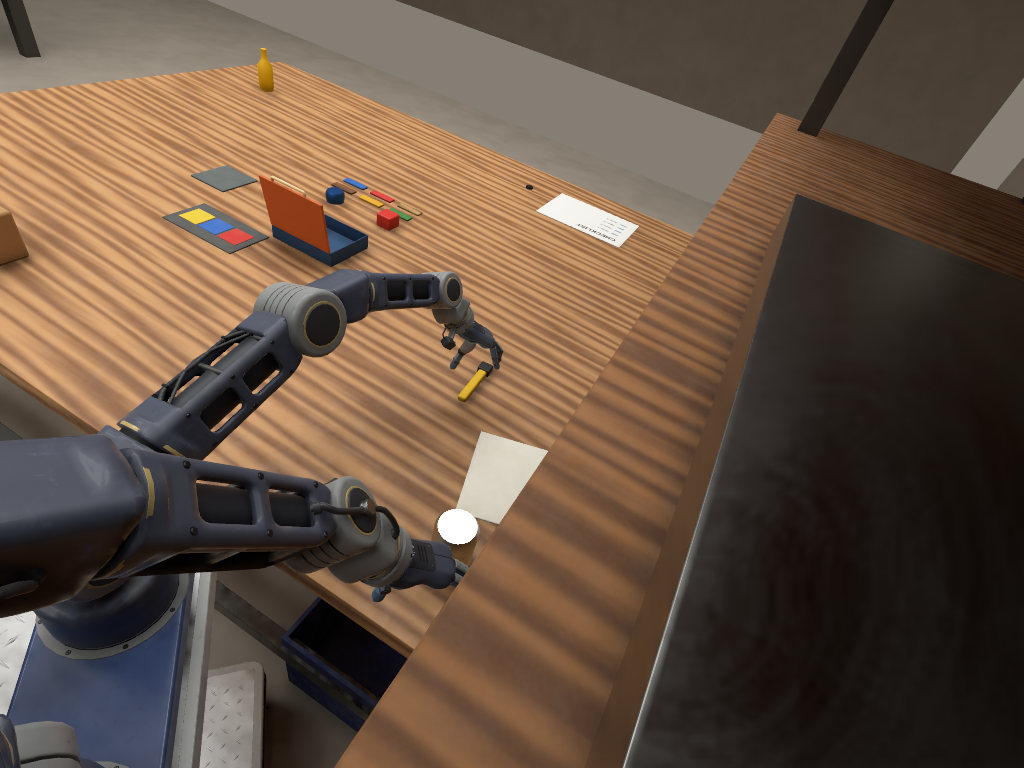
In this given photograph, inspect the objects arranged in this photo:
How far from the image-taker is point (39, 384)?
1.034m

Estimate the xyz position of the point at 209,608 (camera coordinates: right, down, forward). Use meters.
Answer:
(-0.423, 0.314, 0.749)

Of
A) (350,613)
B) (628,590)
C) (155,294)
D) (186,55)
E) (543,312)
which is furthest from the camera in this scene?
(186,55)

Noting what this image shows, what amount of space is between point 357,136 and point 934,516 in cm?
236.5

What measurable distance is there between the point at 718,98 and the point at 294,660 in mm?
8419

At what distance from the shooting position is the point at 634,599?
505 millimetres

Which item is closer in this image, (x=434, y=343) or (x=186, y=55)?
(x=434, y=343)

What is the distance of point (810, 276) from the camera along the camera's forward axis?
2.775ft

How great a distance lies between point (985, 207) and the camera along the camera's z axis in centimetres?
194.3

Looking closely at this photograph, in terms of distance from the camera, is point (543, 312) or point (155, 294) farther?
point (543, 312)

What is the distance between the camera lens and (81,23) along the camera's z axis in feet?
15.839

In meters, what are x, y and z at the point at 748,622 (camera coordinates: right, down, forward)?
(0.167, 0.168, 0.378)

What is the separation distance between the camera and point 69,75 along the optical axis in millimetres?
3962

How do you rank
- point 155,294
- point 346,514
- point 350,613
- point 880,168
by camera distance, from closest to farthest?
point 346,514
point 350,613
point 155,294
point 880,168

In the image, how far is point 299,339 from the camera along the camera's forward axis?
2.403ft

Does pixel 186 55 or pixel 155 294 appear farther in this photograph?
pixel 186 55

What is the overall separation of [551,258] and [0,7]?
613.2 cm

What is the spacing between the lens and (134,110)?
199.3cm

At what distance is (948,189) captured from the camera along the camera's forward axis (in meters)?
2.027

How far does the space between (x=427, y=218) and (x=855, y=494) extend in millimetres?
1645

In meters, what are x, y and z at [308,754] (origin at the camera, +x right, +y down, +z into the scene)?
(-0.508, 0.925, 1.336)

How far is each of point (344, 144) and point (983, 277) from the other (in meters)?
2.104

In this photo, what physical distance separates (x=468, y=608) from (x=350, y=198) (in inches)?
66.99
